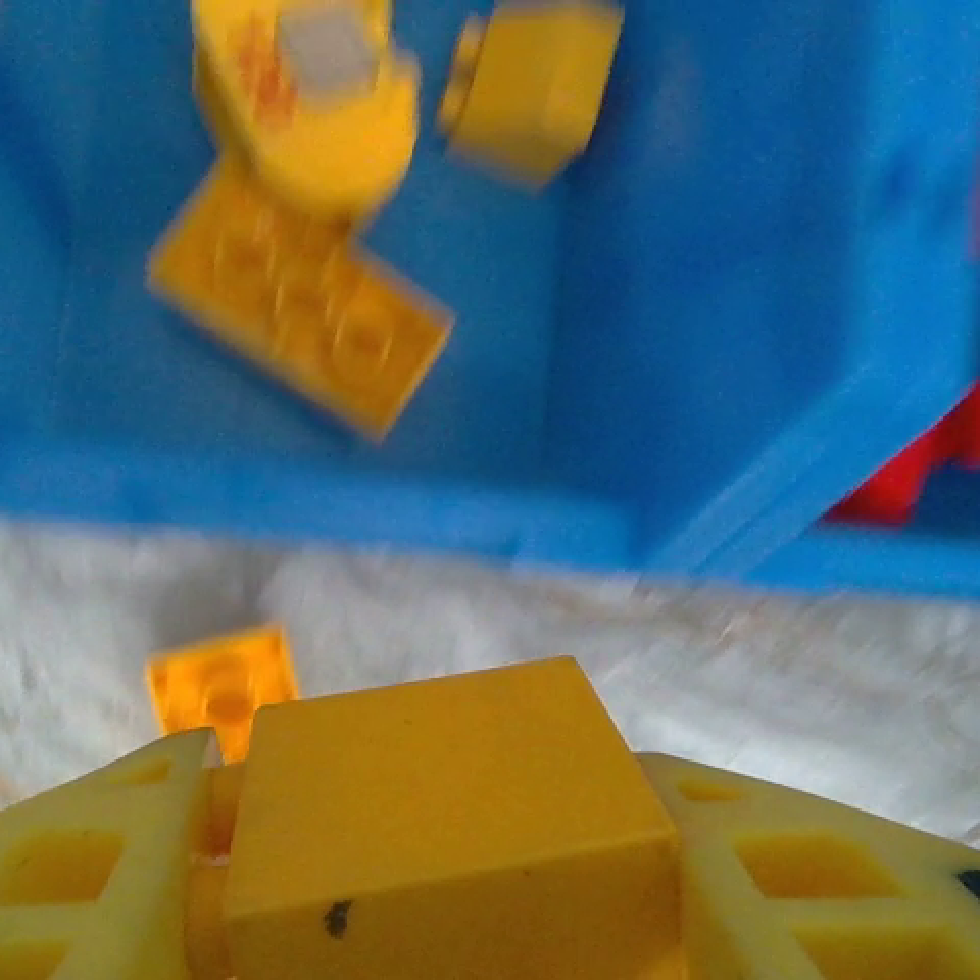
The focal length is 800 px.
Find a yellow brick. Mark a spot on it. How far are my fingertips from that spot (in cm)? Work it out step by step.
Where the fingertips would meet: pixel (433, 792), depth: about 9.3 cm
Yellow brick: pixel (444, 815), depth: about 7.0 cm
Forward = object depth - fingertip depth = 7.0 - 9.3 = -2.3 cm
Right of the fingertips: about 0.1 cm
Down from the fingertips: about -0.7 cm
Total distance = sqrt(forward^2 + right^2 + down^2) = sqrt((-2.3)^2 + 0.1^2 + (-0.7)^2) = 2.4 cm
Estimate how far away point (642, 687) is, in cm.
23.4
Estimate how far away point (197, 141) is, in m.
0.198
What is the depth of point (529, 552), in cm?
16.5
